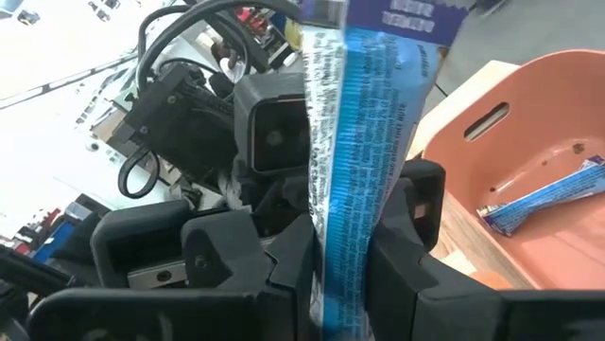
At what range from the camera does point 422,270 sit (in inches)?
2.58

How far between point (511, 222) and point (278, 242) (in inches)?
13.85

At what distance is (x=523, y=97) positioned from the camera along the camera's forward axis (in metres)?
0.348

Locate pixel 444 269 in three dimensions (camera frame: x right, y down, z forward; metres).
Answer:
(0.031, 0.021, 0.066)

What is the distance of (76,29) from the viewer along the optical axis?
3667mm

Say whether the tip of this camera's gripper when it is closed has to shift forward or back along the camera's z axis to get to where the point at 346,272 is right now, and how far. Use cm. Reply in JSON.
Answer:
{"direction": "back", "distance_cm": 2.4}

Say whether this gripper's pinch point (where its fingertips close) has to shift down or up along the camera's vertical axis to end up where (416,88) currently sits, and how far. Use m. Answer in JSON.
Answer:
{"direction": "up", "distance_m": 0.037}

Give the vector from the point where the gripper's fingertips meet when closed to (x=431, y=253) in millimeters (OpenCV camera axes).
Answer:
(161, 91, 299)

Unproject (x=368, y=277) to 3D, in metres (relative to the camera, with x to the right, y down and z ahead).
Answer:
(0.019, 0.030, 0.087)

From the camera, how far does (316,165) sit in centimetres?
8.0

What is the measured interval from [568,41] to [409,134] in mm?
2059

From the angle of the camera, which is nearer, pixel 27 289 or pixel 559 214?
pixel 559 214

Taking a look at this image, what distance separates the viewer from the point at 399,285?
2.62 inches

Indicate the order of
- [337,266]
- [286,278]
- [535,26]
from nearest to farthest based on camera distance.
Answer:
[286,278] < [337,266] < [535,26]

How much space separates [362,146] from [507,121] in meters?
0.374

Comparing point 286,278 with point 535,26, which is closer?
point 286,278

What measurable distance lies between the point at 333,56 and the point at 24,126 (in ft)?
14.838

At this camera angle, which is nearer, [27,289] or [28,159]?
[27,289]

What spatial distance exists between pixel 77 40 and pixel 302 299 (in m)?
4.784

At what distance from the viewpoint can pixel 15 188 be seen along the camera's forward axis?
126.97 inches

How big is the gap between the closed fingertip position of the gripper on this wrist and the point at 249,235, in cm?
3.5

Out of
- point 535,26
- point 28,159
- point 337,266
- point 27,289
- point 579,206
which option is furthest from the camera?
point 28,159

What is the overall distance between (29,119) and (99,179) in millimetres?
939

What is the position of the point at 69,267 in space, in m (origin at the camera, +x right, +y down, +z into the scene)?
(-1.338, 0.551, 1.737)

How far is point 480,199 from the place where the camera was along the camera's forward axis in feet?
1.296

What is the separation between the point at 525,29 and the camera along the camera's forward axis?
6.012 ft

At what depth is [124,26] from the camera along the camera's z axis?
398.8cm
